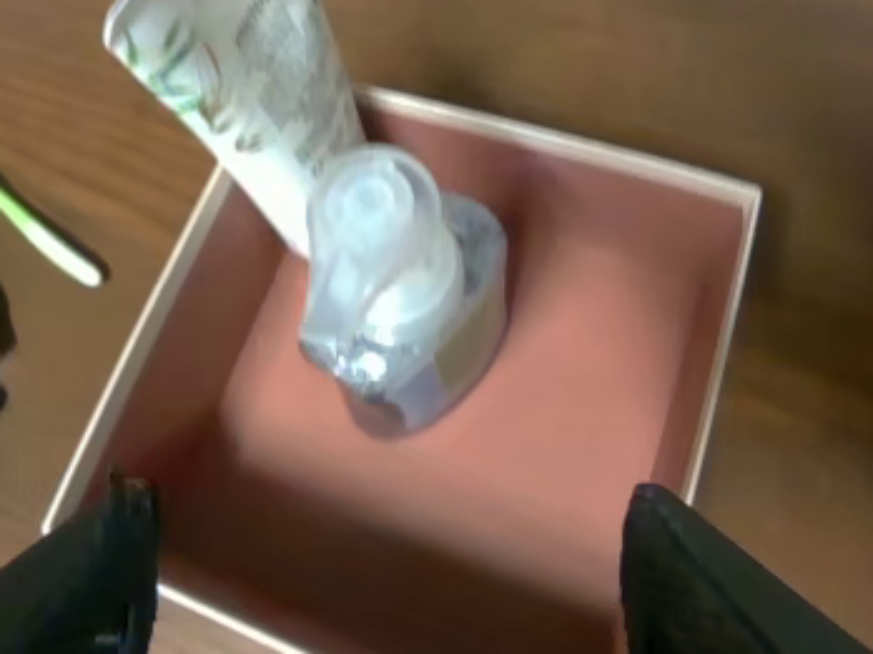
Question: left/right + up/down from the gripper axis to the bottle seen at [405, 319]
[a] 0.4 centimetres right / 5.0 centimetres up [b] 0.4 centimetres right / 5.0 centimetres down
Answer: [b] 0.4 centimetres right / 5.0 centimetres down

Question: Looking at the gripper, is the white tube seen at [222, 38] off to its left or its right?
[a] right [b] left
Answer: [b] left

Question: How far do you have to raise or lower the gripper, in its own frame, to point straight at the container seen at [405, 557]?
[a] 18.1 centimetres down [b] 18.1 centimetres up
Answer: [a] 18.1 centimetres down

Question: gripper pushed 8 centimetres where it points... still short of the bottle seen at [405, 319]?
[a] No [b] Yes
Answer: [b] Yes

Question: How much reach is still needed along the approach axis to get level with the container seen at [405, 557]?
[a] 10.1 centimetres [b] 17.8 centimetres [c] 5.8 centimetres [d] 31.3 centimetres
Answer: [b] 17.8 centimetres

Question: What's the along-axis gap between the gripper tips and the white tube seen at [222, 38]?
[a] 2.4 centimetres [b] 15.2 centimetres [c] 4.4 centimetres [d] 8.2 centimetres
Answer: [b] 15.2 centimetres

